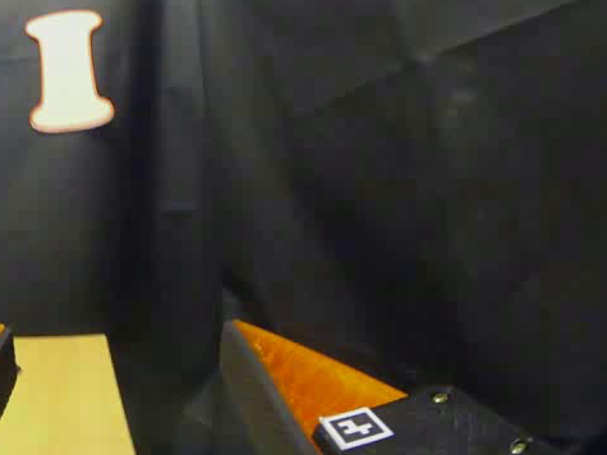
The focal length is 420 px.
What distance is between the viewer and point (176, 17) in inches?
21.05

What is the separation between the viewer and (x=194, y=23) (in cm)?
54.9

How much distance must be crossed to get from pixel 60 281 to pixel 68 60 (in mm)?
388

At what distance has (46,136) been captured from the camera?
1.639 feet

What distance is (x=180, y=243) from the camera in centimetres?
64.3

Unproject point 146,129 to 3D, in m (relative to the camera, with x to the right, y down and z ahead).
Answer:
(-0.237, -0.172, 0.592)

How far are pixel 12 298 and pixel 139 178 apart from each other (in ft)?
0.950

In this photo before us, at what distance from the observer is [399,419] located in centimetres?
7.8

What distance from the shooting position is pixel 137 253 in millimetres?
616

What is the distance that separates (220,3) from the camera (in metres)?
0.533

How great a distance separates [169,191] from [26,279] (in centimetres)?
26.8

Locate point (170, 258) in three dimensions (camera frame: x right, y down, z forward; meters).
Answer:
(-0.205, 0.058, 0.634)

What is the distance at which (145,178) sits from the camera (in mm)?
605

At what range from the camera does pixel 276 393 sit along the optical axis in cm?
9.6

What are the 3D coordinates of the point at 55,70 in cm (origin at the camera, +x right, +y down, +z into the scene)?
(-35.1, -26.6, 49.3)
